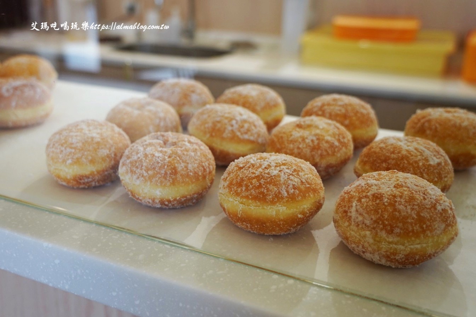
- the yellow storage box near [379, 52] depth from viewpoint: 5.9 ft.
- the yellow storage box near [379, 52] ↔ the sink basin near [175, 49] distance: 2.0 ft.
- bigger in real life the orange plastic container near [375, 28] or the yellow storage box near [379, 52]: The yellow storage box.
